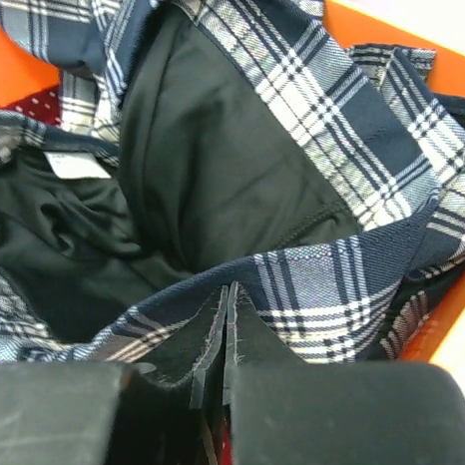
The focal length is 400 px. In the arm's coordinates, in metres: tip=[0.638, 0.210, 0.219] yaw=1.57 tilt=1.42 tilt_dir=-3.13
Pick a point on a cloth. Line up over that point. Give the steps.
Cloth: pixel (343, 299)
Where the gripper would land: (230, 293)
Gap right in the picture ~ 0.041 m
Gap up in the picture ~ -0.007 m
Picture right, in the arm's axes = (cos(yaw), sin(yaw)) = (cos(1.57), sin(1.57)) = (0.001, 1.000)
Picture up, in the arm's axes = (-sin(yaw), cos(yaw)) = (-1.000, 0.001)
Move = gap right * picture right + gap up * picture up = 0.041 * (0.001, 1.000) + (-0.007) * (-1.000, 0.001) = (0.007, 0.041) m
Goal = tip + move = (0.638, 0.210) + (0.007, 0.041) = (0.645, 0.251) m
Length of the move = sqrt(0.007**2 + 0.041**2) = 0.042 m
Lined up before the move (within 0.02 m)? 0.042 >= 0.02, so no
